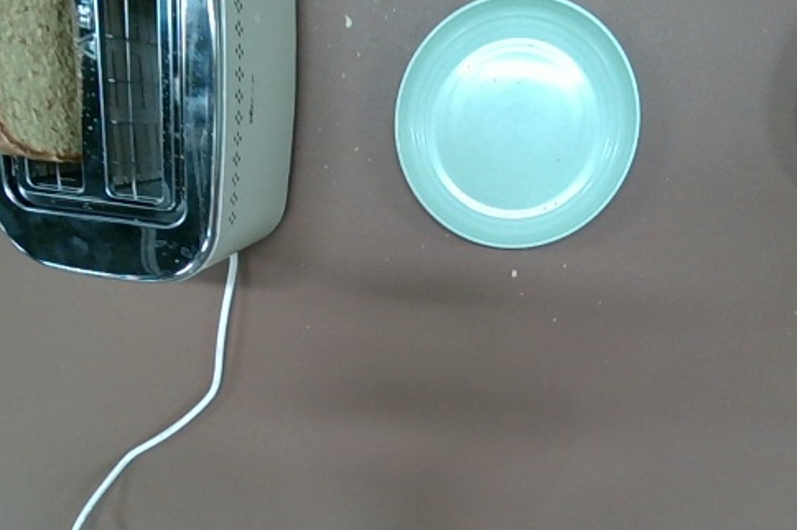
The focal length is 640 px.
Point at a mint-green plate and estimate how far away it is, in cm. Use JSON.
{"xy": [516, 124], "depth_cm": 53.4}
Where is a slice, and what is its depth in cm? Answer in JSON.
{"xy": [7, 10], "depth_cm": 34.4}
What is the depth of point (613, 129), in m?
0.522
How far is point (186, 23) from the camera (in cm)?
36.4
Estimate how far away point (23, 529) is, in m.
0.728
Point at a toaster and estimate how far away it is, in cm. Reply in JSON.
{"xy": [175, 186], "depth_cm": 39.7}
